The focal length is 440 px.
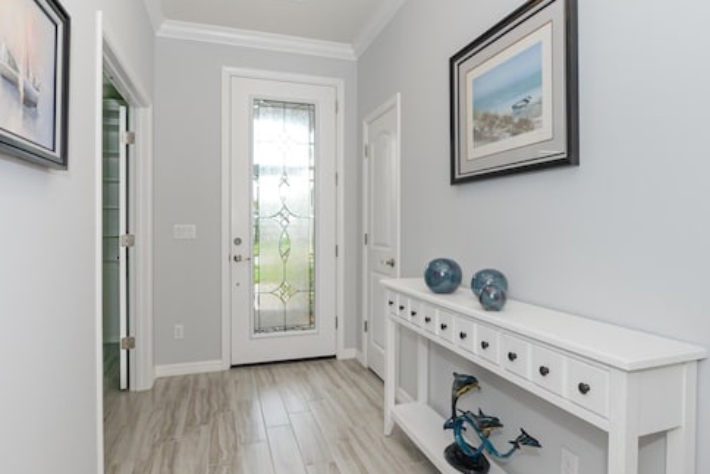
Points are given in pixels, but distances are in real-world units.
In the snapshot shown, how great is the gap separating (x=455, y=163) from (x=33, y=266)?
174cm

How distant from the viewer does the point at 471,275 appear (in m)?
2.10

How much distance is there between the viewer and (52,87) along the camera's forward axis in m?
1.33

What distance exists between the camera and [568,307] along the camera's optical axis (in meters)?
1.51

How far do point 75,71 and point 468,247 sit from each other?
1.77 metres

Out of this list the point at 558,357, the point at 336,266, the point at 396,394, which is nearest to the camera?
the point at 558,357

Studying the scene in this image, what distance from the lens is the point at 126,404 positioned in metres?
2.91

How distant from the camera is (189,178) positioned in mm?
3446

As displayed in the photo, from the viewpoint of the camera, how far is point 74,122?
1.59 metres

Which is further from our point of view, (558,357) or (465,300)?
(465,300)

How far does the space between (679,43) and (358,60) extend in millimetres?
2964

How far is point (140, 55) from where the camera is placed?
2804 millimetres

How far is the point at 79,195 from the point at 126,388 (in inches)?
79.4

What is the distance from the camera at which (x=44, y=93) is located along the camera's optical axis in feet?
4.19

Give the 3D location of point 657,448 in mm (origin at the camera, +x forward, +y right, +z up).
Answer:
(1225, 845, -588)

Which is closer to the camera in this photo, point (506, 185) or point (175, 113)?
point (506, 185)

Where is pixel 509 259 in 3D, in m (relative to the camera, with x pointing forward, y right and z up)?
(1.82, 0.64, -0.09)

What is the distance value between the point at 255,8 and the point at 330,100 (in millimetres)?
930

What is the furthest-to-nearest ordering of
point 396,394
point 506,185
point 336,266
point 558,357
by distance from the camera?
point 336,266 → point 396,394 → point 506,185 → point 558,357

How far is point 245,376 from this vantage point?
3415 millimetres

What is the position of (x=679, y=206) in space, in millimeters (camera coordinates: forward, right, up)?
(1131, 845, 80)

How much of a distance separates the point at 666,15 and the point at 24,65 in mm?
1699

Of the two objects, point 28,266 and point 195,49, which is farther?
point 195,49
